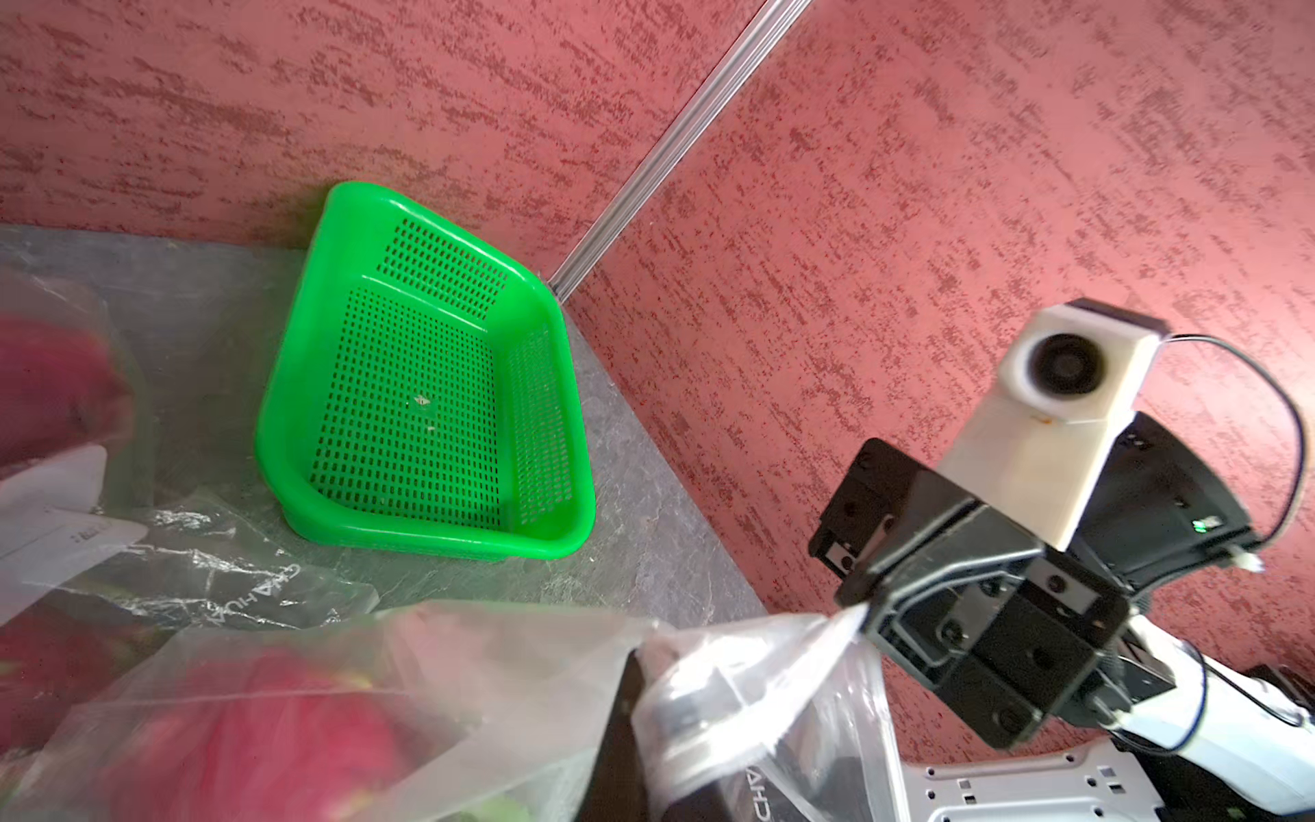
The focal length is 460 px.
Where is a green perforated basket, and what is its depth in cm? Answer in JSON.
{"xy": [422, 426], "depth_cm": 47.4}
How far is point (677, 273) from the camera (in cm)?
79.3
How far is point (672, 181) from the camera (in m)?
0.774
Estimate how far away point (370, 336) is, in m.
0.491
